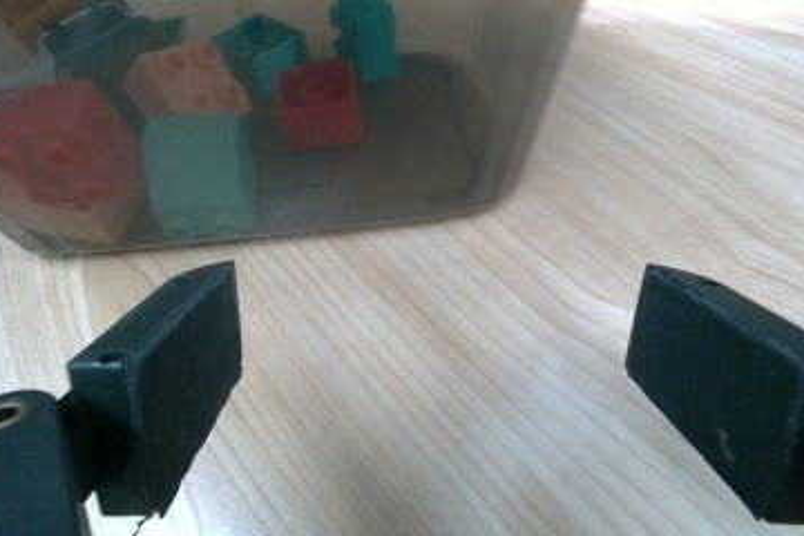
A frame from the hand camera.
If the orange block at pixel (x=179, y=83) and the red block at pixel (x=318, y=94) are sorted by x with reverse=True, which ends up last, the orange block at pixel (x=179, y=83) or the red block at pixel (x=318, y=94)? the orange block
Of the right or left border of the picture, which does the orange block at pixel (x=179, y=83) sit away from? right
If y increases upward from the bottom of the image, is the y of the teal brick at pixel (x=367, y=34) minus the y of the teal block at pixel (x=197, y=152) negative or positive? positive
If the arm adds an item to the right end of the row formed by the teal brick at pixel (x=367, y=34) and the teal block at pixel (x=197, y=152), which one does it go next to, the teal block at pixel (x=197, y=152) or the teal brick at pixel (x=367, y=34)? the teal brick
